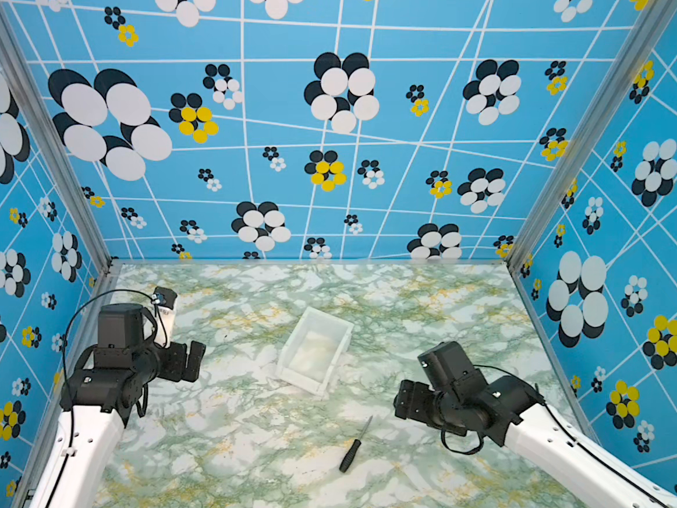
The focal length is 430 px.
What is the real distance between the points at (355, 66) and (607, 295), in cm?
71.8
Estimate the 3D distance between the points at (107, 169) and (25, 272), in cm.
31.5
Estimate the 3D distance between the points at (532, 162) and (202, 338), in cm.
89.5
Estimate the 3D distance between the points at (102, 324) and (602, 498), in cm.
61.7
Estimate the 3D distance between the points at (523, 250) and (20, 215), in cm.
125.3
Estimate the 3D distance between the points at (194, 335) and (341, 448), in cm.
44.8
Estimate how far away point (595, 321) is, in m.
0.942
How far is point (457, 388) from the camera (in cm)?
61.1
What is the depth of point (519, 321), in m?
1.091
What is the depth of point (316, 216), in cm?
115.7
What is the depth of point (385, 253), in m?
1.242
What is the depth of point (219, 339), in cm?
106.3
